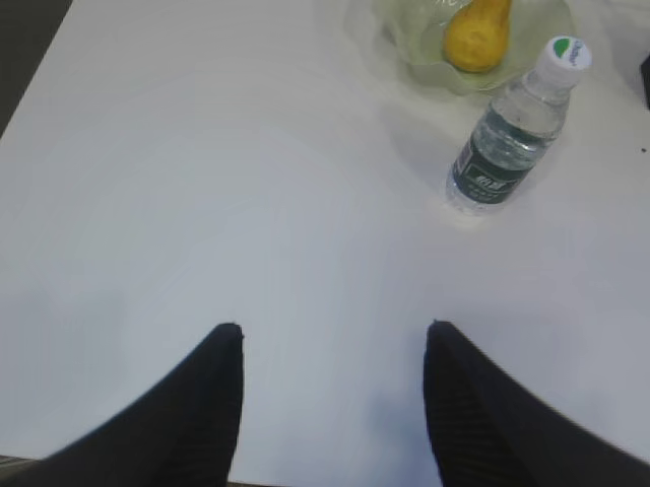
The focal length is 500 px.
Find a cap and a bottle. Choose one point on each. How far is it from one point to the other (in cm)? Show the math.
Cap: at (565, 58), depth ≈ 32.4 cm
Bottle: at (522, 122), depth ≈ 36.4 cm
Offset across the image ≈ 3.4 cm
Depth offset = 36.4 - 32.4 = 4.0 cm
Distance = √(offset across the image² + depth offset²) = √(3.4² + 4.0²) = 5.2 cm
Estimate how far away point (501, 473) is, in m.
0.073
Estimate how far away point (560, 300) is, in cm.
43.7
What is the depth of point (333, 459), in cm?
35.7
